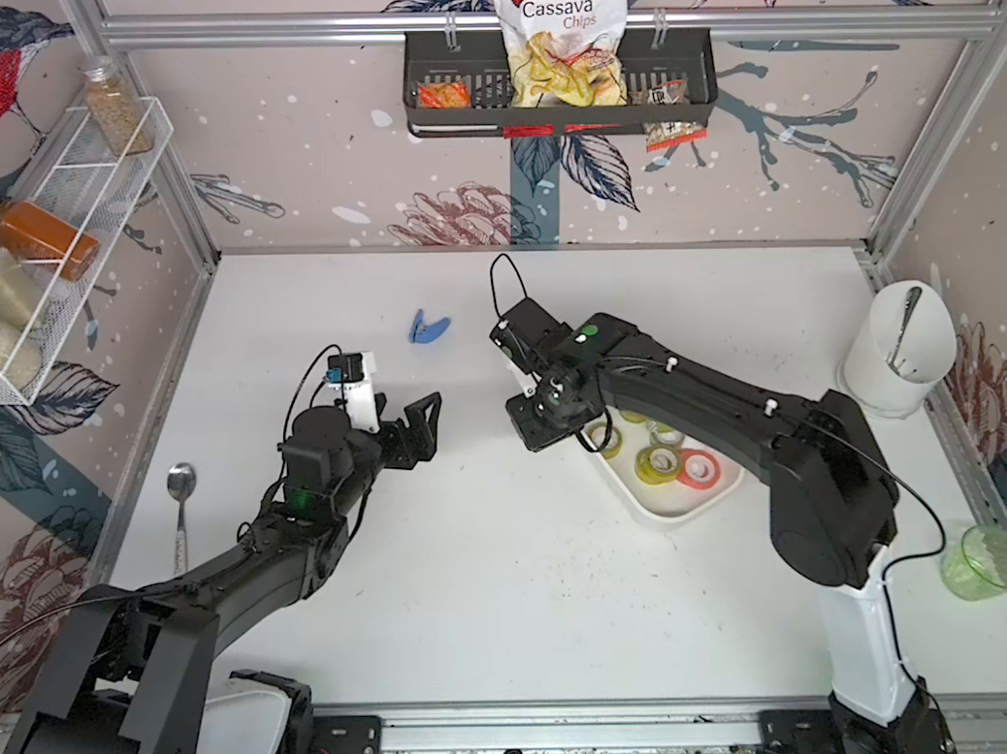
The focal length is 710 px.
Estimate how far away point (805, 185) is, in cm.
120.3
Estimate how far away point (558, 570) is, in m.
0.87
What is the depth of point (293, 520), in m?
0.68
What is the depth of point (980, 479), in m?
1.01
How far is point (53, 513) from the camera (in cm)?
87.4
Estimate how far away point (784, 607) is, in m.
0.85
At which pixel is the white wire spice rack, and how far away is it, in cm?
(100, 163), 89.6 cm
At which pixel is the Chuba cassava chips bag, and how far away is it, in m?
(561, 55), 0.876 m
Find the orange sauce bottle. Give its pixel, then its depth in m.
(30, 233), 0.728 m
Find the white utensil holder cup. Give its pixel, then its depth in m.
(900, 353), 0.978 m
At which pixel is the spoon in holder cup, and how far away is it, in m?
(900, 365), 1.037 m
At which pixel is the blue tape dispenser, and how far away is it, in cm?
(423, 334), 108.9 cm
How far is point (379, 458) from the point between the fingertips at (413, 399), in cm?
12.2
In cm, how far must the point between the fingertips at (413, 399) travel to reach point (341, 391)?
13.9
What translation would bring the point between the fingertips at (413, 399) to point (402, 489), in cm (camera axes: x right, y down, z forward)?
-2.4, 12.9, 6.1
